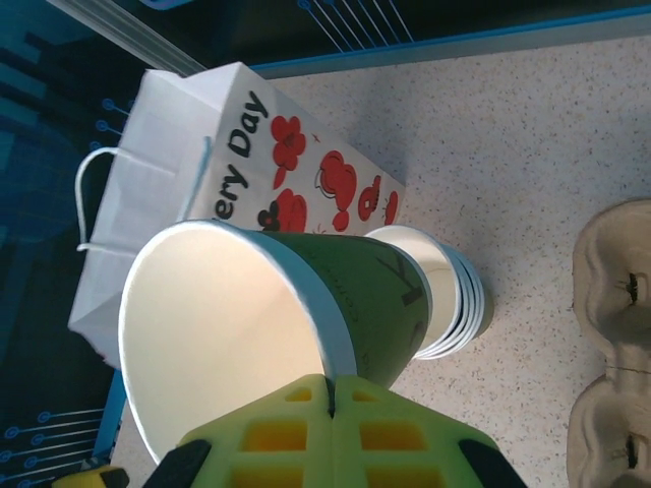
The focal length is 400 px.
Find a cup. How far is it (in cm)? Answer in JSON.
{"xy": [234, 312], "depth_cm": 15.8}
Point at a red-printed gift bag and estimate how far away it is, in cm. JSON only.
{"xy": [216, 146], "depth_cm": 24.6}
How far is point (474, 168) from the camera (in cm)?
42.3
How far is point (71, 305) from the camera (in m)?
0.652
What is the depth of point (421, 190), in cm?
45.2
